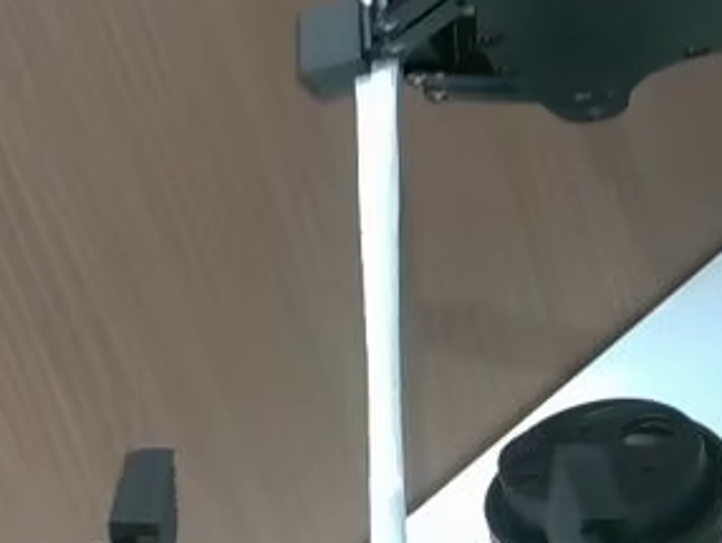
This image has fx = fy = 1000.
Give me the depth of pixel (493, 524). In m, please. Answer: Approx. 0.352 m.
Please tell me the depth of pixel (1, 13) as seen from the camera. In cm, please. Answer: Approx. 39.6 cm.
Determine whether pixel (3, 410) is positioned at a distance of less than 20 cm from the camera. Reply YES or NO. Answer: NO.
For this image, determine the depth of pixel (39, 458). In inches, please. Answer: Approx. 16.3 in.
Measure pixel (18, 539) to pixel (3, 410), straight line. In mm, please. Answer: Approx. 56 mm.
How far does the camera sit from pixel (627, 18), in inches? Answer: Approx. 8.5 in.
